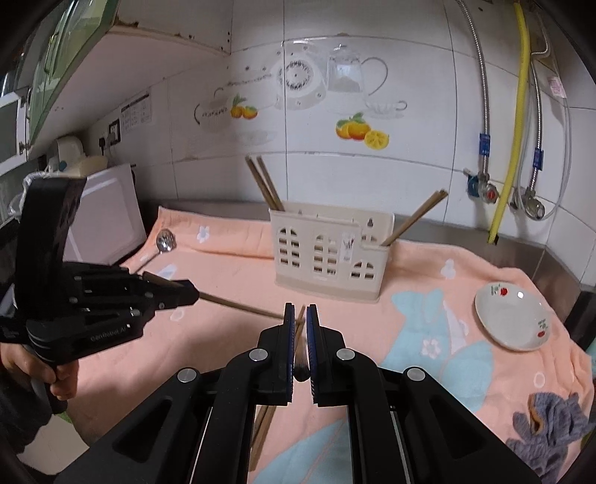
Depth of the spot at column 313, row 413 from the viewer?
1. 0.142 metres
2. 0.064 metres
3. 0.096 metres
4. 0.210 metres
4
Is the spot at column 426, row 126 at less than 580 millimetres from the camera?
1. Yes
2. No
1
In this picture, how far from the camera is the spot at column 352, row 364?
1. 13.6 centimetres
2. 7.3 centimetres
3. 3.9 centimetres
2
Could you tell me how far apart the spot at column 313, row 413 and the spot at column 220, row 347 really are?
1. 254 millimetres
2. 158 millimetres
2
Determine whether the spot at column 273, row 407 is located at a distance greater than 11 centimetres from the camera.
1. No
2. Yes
2
